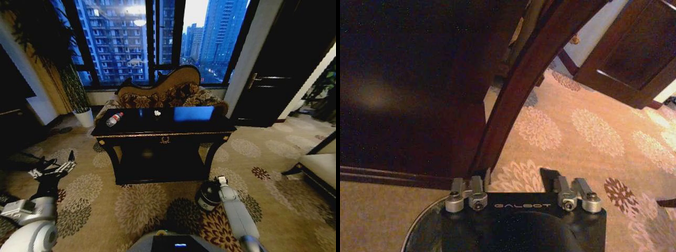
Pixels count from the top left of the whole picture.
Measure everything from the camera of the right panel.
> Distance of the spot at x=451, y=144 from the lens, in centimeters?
~100.4 cm.
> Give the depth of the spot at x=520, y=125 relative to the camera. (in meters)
~1.344 m.
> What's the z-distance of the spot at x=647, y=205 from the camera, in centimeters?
~128.4 cm.
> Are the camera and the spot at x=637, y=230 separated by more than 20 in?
Yep.
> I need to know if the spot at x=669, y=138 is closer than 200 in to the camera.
Yep.
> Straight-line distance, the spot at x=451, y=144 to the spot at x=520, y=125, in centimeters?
~50.7 cm.
